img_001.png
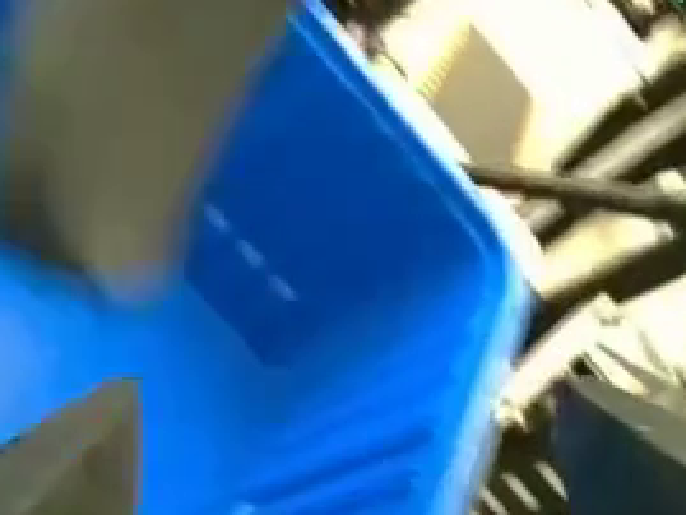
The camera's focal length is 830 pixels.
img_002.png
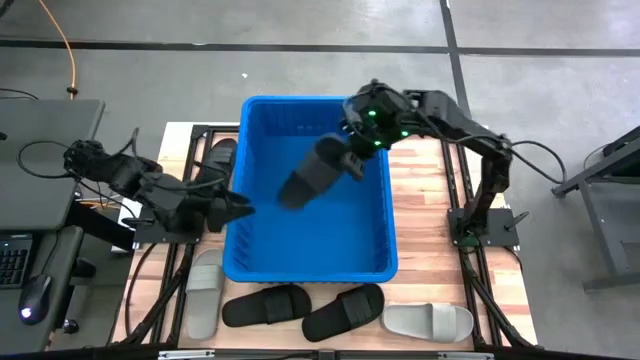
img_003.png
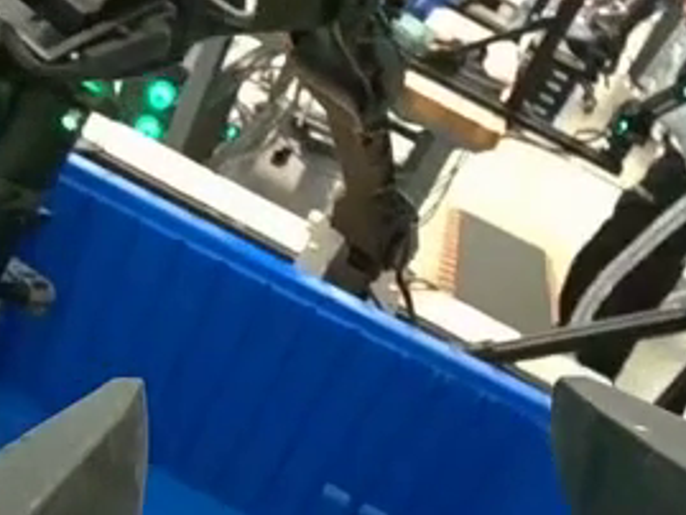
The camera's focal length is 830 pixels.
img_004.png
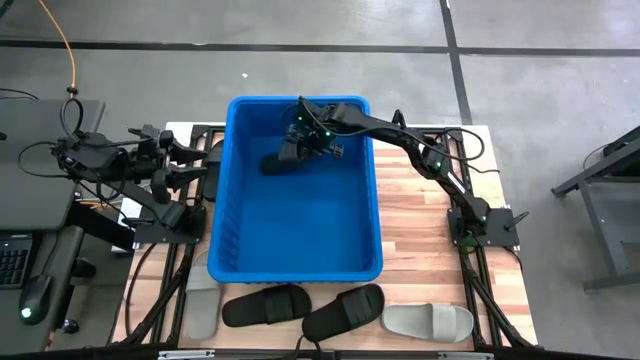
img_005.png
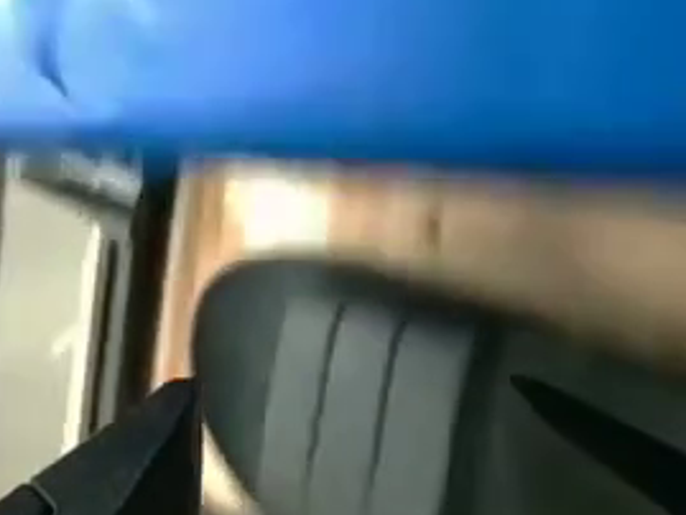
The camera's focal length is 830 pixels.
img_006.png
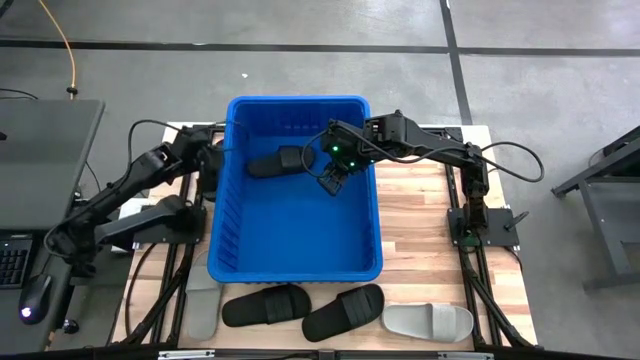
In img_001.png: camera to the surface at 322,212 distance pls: 41.5 cm
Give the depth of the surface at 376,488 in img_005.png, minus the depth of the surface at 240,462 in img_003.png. -34.2 cm
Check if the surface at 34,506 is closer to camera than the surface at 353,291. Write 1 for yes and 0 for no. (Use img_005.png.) 1
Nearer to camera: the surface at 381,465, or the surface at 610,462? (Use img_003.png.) The surface at 610,462
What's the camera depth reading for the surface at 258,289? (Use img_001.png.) 45.4 cm
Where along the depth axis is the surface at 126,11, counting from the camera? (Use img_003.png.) 36.4 cm
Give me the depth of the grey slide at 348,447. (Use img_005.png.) 22.3 cm
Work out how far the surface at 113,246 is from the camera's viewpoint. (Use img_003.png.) 51.3 cm
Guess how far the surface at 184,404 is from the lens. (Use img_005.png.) 9.4 cm
